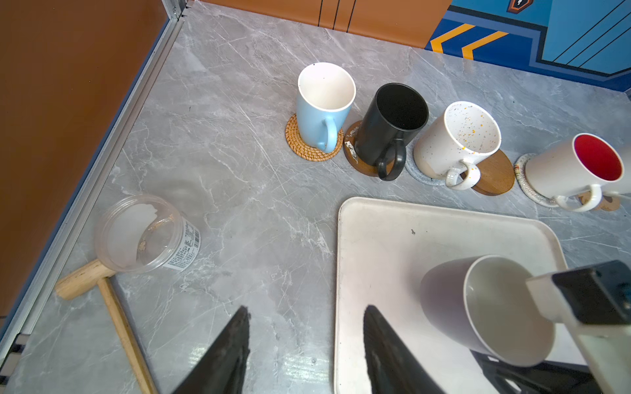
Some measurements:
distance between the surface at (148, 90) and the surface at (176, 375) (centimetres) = 42
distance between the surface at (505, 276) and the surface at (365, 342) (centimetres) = 25
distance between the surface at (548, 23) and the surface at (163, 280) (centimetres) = 88
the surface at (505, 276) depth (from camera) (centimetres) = 25
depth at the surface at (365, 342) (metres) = 0.09
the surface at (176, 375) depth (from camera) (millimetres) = 263
